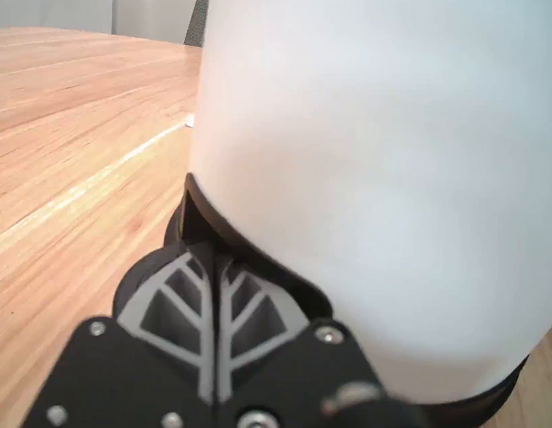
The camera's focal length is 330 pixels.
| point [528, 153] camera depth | 62 millimeters |
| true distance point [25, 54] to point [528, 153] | 637 millimeters |
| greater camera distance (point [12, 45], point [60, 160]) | point [12, 45] |
